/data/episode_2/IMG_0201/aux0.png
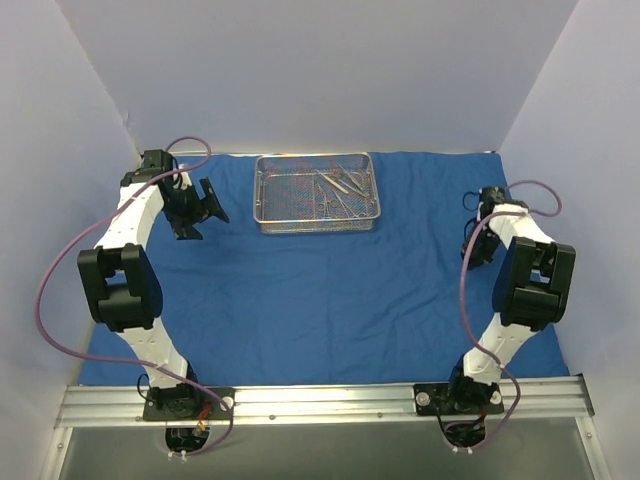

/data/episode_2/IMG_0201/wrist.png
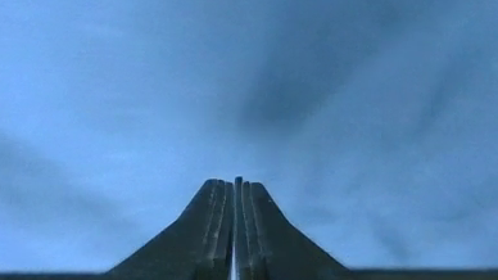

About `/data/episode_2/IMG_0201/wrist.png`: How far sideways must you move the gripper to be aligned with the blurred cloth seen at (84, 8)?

3.9 cm left to line up with the blurred cloth seen at (84, 8).

